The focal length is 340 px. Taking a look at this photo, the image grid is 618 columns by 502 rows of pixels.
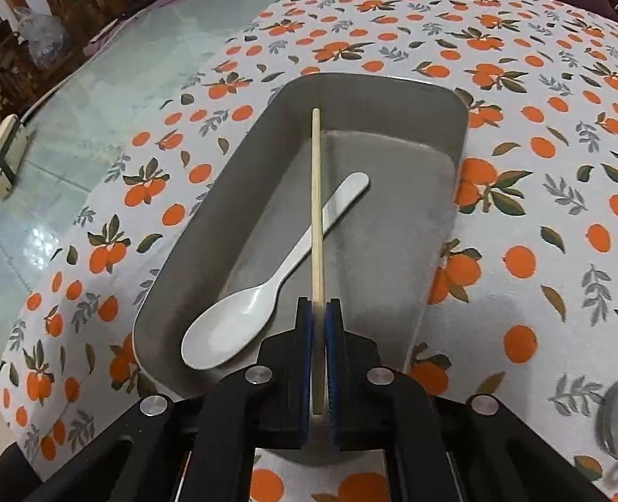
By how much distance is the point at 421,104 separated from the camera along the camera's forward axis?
191 millimetres

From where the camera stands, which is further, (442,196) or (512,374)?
(442,196)

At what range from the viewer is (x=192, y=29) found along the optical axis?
467mm

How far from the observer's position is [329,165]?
0.750ft

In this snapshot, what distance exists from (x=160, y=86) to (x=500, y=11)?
1.543 ft

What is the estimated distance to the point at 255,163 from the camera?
20.1cm

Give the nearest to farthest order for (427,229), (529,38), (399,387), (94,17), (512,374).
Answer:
(399,387) → (512,374) → (427,229) → (529,38) → (94,17)

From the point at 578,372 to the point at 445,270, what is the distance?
0.334ft

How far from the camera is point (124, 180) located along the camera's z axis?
11.28 inches

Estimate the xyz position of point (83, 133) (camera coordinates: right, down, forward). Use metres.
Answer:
(-0.331, -0.164, 0.385)

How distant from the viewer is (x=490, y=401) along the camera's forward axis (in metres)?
0.067

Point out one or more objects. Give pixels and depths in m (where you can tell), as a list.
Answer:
- white spoon [260, 290]: 0.189 m
- metal tray [446, 198]: 0.195 m
- chopstick [316, 209]

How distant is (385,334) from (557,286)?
10.6cm

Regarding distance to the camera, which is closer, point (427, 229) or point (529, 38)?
point (427, 229)

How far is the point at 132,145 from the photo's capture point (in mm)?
311

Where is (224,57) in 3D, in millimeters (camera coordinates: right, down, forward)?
(-108, -241, 361)

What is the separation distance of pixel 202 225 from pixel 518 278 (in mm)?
178

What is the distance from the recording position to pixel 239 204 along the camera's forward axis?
19.9 centimetres
